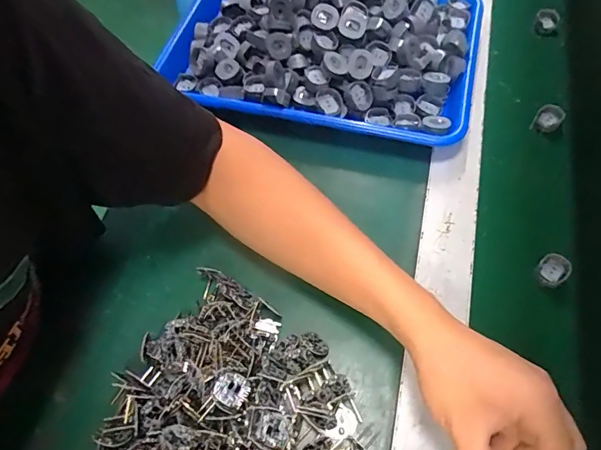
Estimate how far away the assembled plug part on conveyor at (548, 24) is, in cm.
54.1
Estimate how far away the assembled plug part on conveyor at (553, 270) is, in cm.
38.7
